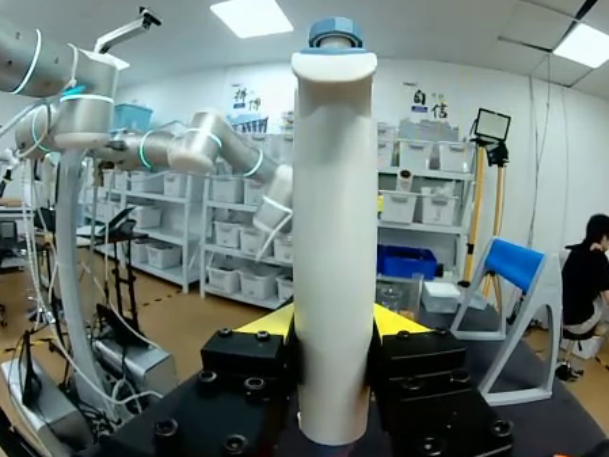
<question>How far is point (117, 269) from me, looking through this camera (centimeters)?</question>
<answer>~166.4 centimeters</answer>
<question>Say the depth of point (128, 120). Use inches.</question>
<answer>~115.8 inches</answer>
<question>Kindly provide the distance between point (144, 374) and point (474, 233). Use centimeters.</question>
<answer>~217.6 centimeters</answer>
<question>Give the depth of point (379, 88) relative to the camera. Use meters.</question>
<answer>~2.564 meters</answer>
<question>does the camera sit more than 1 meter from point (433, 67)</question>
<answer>Yep</answer>
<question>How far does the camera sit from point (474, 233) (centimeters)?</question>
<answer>~183.5 centimeters</answer>
